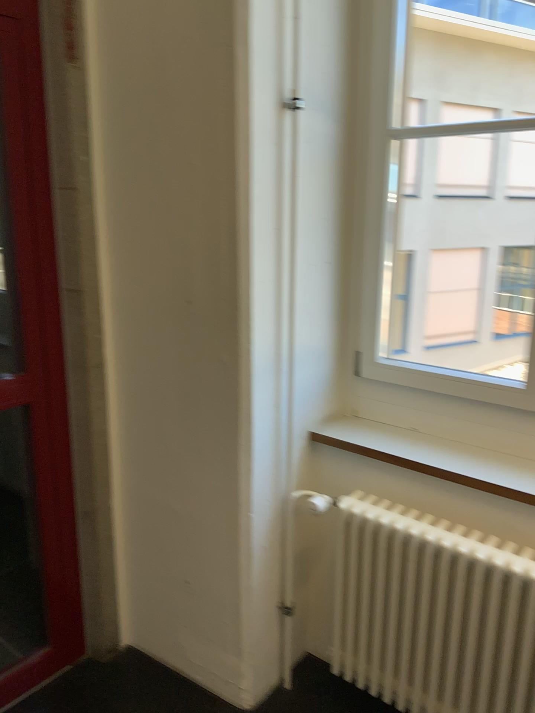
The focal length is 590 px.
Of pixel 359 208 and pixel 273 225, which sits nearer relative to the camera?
pixel 273 225

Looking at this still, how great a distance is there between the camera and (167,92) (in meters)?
1.62

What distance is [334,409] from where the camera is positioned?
214 centimetres

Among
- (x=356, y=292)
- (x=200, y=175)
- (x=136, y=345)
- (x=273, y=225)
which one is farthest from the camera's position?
(x=356, y=292)

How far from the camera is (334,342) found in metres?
2.08

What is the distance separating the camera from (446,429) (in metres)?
1.90

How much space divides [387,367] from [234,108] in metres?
0.96

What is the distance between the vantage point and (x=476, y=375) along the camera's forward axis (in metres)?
1.81

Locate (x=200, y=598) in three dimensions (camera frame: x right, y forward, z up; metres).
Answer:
(-0.22, 1.95, -0.82)

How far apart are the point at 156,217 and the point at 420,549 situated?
1.20m

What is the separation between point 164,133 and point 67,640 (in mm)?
1749

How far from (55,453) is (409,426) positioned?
1177 millimetres

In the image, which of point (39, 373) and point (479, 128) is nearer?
point (479, 128)

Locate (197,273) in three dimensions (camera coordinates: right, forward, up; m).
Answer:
(-0.19, 1.67, 0.21)

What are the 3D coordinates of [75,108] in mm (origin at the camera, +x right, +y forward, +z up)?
(-570, 1771, 716)

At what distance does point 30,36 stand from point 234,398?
1.18 m

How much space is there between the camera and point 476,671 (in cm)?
159

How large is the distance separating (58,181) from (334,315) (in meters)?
0.98

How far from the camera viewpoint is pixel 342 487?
194cm

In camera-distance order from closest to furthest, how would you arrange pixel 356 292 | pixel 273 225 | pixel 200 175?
pixel 200 175, pixel 273 225, pixel 356 292

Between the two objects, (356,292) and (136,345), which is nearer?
(136,345)

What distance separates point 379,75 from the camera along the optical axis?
6.05ft

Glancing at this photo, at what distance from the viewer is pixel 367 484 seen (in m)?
1.88
